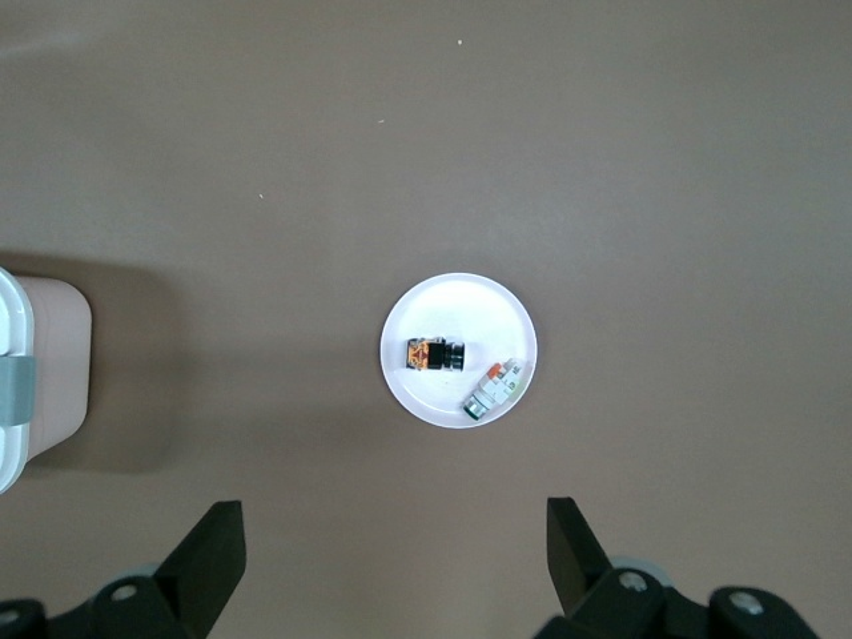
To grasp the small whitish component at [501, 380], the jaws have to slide right.
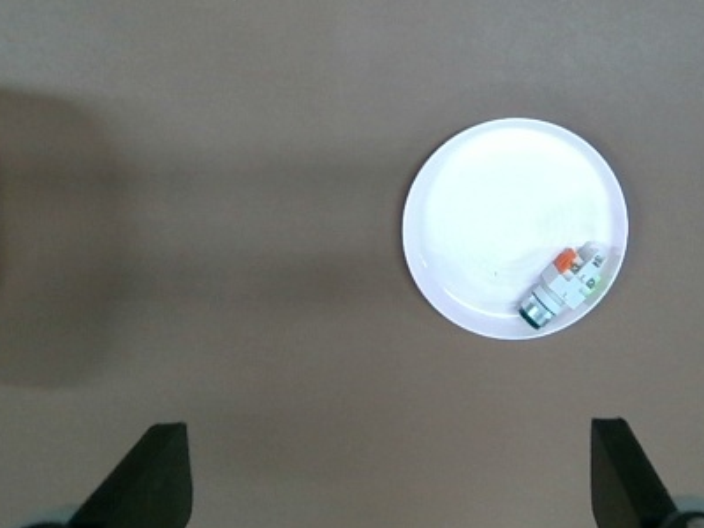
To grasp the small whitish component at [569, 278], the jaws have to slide right.
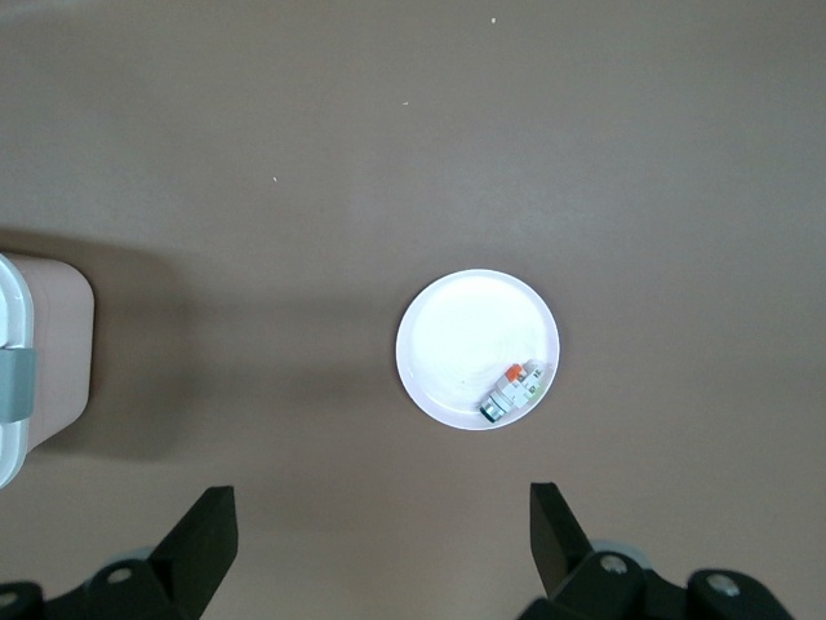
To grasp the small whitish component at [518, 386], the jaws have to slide right.
